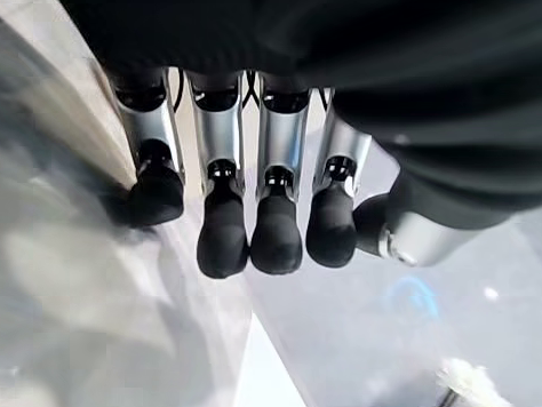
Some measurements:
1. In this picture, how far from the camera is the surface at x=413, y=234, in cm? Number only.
10.6
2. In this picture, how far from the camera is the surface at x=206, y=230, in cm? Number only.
12.4
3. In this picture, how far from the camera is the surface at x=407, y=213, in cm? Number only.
10.2
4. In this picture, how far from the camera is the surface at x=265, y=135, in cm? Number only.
13.7
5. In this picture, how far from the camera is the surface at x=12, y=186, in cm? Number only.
7.3
